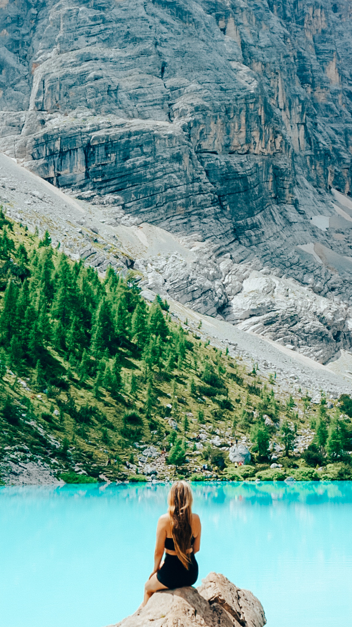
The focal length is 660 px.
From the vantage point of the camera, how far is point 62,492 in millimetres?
40667

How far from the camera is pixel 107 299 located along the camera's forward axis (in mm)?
72328

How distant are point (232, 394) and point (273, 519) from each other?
30.8m

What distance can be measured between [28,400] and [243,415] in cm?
2205

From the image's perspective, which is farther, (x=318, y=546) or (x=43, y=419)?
(x=43, y=419)

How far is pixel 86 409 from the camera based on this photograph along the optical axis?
53.3m

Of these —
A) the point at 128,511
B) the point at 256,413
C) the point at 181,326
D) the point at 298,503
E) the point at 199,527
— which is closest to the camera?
the point at 199,527

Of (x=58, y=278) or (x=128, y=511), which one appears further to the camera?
(x=58, y=278)

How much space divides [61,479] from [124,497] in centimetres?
511

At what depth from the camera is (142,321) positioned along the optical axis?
71474 mm

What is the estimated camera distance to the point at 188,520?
27.3 feet

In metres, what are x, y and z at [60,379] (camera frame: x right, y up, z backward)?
(-9.67, -5.54, -55.60)

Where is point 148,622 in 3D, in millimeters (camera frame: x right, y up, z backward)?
(-328, -3750, -8183)

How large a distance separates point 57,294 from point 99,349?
8099 millimetres

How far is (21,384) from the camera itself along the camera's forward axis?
51.8m

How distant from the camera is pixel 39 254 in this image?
3043 inches

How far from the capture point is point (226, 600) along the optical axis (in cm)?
917

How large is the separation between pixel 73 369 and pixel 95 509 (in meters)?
24.4

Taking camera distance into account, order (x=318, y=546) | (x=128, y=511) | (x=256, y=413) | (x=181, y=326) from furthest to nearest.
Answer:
1. (x=181, y=326)
2. (x=256, y=413)
3. (x=128, y=511)
4. (x=318, y=546)

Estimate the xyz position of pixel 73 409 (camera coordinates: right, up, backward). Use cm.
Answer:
(-804, -754, -5224)

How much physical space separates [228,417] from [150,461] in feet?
41.8

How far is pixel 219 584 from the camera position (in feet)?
31.1

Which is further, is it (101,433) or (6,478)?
(101,433)
